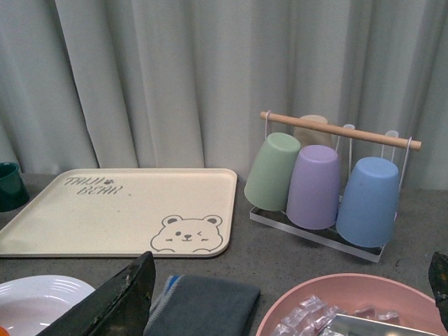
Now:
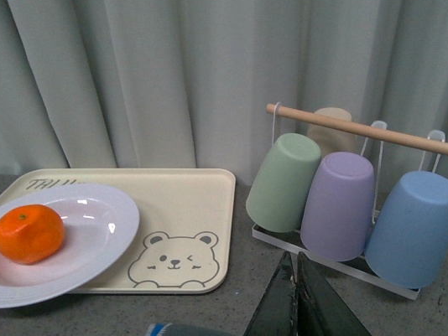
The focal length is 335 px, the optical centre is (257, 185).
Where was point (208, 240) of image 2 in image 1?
[214, 221]
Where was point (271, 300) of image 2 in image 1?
on the gripper
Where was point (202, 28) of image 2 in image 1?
[210, 53]
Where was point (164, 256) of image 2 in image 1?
[179, 232]
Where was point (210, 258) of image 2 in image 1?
[215, 233]
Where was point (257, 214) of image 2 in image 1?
[252, 196]
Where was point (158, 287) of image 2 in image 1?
[174, 253]
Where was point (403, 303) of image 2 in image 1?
[368, 265]
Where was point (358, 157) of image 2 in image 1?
[328, 148]
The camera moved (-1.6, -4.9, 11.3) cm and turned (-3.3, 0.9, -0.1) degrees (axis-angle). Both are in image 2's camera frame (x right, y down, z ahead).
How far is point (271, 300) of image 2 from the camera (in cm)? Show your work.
In image 1: it moves with the camera, so can't triangulate
Depth ≈ 7.8 cm
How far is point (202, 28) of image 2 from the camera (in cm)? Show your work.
In image 1: (210, 53)
Lens distortion: small
Without the rotation = (210, 53) rotated by (3.3, -0.9, 0.1) degrees = (204, 30)
Disparity in x = 204 - 202 = 2 px, too small to triangulate
Depth ≈ 47.0 cm
